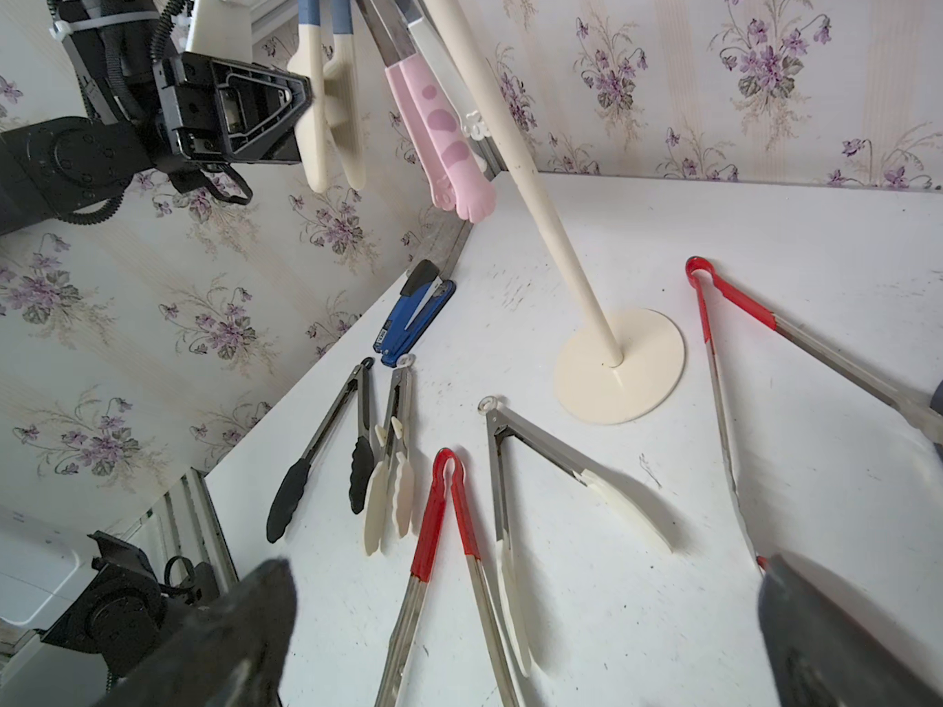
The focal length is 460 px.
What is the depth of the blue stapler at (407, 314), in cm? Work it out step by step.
Actual span ≈ 14.0 cm
Edge pixels: (379, 352), (440, 272)
Apparent span = √((440 - 379)² + (352 - 272)²) = 101 px
Depth = focal length × actual span / apparent span = 460 × 14.0 / 101 = 63.8 cm
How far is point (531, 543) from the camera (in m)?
0.401
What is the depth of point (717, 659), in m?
0.297
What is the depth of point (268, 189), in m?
0.711
